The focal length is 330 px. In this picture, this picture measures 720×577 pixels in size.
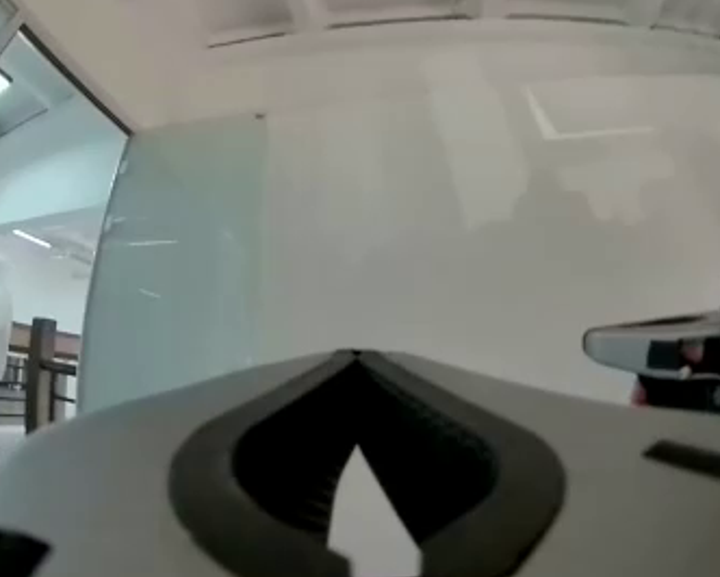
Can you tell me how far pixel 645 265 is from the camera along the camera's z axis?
4.357 ft

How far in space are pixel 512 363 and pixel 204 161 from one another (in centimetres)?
173.2

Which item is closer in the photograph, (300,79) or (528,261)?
(528,261)

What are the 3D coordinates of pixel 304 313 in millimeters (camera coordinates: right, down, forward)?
(-247, 116, 1494)

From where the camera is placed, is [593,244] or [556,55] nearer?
[593,244]

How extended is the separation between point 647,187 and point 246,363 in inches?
85.62

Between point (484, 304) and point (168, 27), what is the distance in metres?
2.812

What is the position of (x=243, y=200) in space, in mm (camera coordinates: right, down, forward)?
(-544, -389, 1431)

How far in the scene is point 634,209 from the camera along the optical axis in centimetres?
138.4

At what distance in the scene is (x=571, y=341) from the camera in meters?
1.324

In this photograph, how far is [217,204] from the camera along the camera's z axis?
4.728 feet

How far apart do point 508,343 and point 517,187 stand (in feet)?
2.506

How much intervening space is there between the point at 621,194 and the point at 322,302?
163.9 cm

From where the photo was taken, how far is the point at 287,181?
5.398 ft

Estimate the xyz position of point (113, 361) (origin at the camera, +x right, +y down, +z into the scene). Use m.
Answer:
(-1.121, 0.397, 1.358)

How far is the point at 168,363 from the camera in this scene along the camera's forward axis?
4.372ft

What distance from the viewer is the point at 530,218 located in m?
1.456

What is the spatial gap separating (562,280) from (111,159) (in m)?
3.360

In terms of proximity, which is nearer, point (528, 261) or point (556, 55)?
point (528, 261)

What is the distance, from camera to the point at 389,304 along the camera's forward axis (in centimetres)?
146.1

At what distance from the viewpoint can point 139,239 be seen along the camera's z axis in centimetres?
145.0
